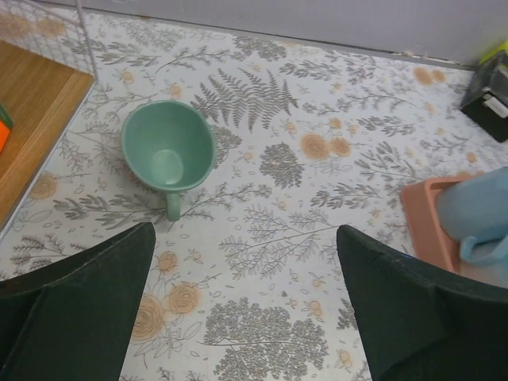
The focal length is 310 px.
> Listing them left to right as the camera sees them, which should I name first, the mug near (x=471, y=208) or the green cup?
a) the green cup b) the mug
a
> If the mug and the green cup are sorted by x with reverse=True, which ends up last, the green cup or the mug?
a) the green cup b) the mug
a
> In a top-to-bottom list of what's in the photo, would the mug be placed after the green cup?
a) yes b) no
a
